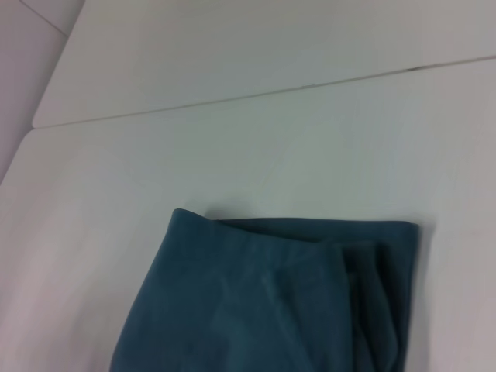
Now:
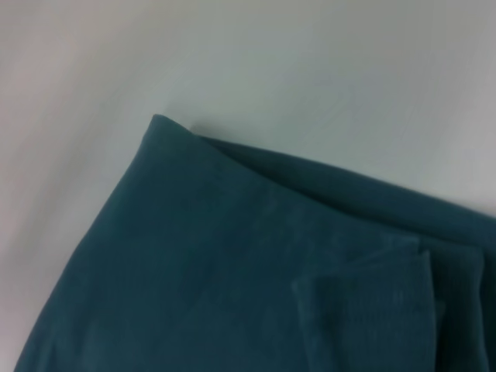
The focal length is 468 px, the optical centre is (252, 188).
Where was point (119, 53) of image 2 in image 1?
[96, 238]
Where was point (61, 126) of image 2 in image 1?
[64, 298]
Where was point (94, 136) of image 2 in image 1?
[85, 299]
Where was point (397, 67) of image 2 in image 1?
[247, 208]
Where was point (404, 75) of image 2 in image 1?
[252, 211]
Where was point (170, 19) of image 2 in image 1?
[123, 208]
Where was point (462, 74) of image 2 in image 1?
[279, 204]
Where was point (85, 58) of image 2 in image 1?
[76, 247]
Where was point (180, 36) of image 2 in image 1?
[130, 217]
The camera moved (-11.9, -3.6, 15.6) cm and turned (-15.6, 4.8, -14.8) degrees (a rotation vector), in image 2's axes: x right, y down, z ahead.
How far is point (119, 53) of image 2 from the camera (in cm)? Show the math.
In image 1: (96, 238)
Lens distortion: small
Corrected for the turn = (96, 238) rotated by (15.6, -4.8, 14.8) degrees = (56, 61)
Disparity in x = 56 − 119 = -63 px
Pixels from centre = 56 − 252 = -196 px
Depth = (focal length × move right − pixels from centre × move ahead) / disparity = (468 × (-11.9) − (-196) × 15.6) / (-63) = (-5569.2 − (-3057.6)) / (-63) = -2511.6 / (-63) = 39.9 cm
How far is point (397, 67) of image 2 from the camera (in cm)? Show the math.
In image 1: (247, 208)
Lens distortion: small
Corrected for the turn = (247, 208) rotated by (15.6, -4.8, 14.8) degrees = (219, 73)
Disparity in x = 219 − 397 = -178 px
Pixels from centre = 219 − 252 = -33 px
Depth = (focal length × move right − pixels from centre × move ahead) / disparity = (468 × (-11.9) − (-33) × 15.6) / (-178) = (-5569.2 − (-514.8)) / (-178) = -5054.4 / (-178) = 28.4 cm
